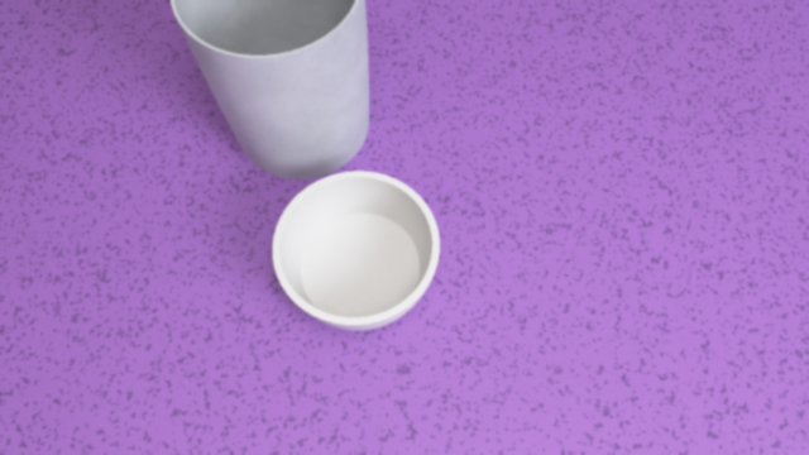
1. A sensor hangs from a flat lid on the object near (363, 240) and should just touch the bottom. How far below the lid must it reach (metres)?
~0.028 metres
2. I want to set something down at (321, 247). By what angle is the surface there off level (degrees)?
~0°
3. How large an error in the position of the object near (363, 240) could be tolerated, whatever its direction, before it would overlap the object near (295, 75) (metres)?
~0.018 metres
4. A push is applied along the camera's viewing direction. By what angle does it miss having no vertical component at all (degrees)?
~65°
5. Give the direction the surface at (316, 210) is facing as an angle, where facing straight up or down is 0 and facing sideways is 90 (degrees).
~78°
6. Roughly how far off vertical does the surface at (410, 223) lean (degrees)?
~14°
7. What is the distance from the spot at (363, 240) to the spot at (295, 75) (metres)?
~0.095 metres
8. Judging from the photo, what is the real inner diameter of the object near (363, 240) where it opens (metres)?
~0.069 metres
